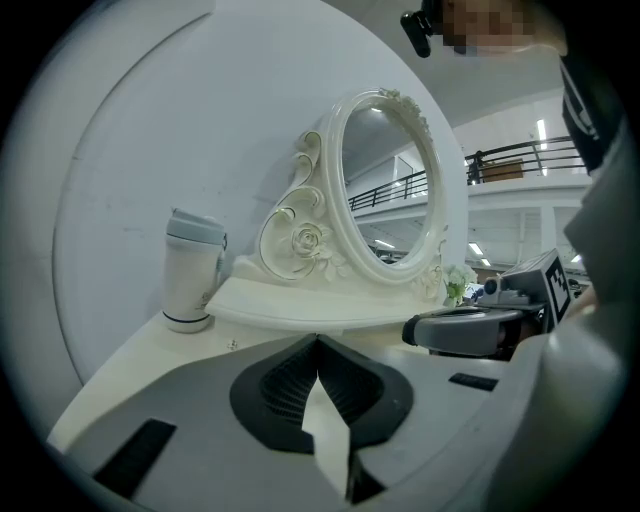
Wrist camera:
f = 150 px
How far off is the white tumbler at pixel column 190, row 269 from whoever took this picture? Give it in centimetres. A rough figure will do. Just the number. 17
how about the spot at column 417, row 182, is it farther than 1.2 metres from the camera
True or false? false
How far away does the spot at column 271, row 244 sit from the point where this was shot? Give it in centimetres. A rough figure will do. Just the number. 26
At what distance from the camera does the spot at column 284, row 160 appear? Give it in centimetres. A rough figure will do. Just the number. 31
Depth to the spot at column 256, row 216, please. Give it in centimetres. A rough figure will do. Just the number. 30
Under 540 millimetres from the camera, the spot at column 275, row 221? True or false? true
